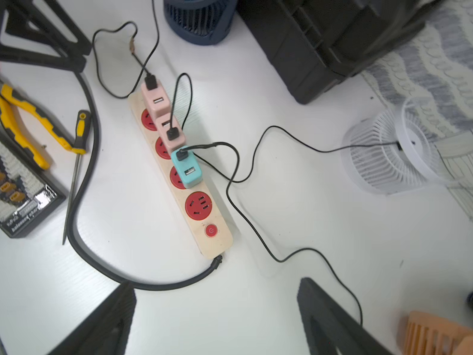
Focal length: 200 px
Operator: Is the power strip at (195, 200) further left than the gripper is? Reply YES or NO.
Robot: YES
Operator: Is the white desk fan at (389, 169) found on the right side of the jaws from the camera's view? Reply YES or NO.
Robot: YES
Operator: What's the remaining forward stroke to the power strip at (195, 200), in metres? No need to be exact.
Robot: 0.18 metres forward.
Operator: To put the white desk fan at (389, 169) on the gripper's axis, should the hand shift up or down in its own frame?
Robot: Shift down.
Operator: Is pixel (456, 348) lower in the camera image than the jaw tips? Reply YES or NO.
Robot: YES.
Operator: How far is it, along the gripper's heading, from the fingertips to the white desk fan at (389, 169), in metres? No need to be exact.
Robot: 0.23 metres along the approach axis.
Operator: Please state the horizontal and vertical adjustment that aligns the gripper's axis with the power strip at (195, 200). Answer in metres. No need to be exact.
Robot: The gripper should go 0.03 metres left and 0.07 metres down.
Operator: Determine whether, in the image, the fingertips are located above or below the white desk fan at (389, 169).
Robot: In the image, the fingertips are below the white desk fan at (389, 169).
